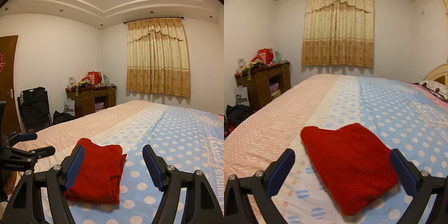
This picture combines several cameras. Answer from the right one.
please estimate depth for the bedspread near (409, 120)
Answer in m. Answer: 0.474
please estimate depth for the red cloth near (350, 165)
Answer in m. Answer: 0.195
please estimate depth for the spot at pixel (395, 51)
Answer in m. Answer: 1.907
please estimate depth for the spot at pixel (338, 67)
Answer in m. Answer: 2.288
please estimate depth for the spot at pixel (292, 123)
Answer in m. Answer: 0.445
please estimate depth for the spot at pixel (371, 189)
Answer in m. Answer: 0.156
